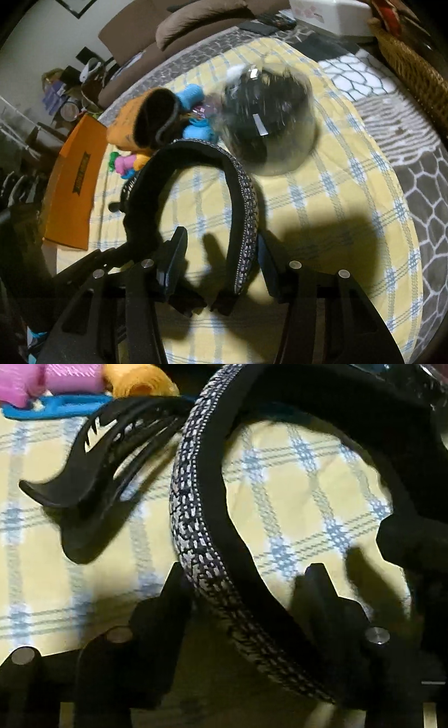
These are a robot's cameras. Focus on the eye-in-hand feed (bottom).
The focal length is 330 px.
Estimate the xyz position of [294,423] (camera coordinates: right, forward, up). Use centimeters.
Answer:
(3.7, 16.3, 6.4)

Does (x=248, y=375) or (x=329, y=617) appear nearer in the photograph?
(x=329, y=617)

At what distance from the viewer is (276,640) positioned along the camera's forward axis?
0.09 meters

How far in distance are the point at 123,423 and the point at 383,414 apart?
11.8 centimetres

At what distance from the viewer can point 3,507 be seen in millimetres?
128

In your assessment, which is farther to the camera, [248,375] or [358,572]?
[358,572]

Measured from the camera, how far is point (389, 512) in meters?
0.15

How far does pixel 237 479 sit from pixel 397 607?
0.10 metres

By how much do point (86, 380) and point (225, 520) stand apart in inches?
4.35

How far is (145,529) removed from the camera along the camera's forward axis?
0.14m

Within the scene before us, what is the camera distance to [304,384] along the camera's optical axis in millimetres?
135

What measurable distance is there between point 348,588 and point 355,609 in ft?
0.16

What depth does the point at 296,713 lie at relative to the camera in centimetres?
11.9

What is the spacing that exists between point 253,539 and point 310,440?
64 mm

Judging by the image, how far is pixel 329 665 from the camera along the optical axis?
79mm

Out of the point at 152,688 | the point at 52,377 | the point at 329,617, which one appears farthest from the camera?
the point at 52,377

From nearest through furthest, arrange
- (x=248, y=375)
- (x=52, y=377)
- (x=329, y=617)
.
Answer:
(x=329, y=617), (x=248, y=375), (x=52, y=377)

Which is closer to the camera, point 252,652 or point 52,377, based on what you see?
point 252,652

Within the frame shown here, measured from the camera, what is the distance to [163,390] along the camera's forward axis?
14.2cm

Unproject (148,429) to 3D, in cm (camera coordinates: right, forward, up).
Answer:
(-3.3, 13.5, 4.9)

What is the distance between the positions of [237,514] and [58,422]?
0.10 metres

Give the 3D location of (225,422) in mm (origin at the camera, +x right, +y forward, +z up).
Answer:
(0, 108, 42)

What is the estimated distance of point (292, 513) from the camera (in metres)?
0.15
